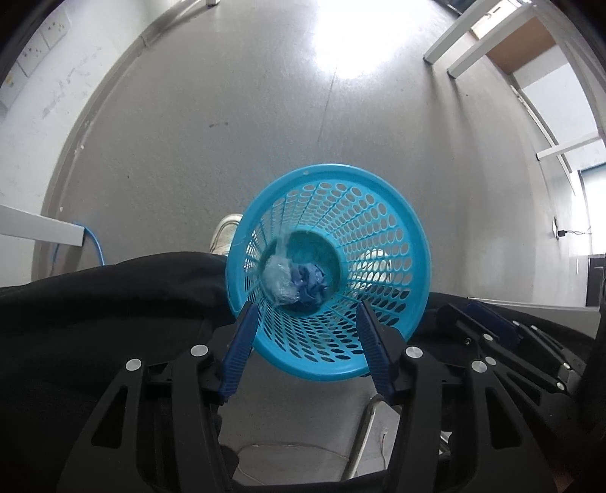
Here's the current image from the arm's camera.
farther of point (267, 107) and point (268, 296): point (267, 107)
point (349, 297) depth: 462 millimeters
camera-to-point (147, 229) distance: 441 millimeters
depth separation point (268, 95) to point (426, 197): 81 millimeters
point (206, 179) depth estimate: 480 millimeters
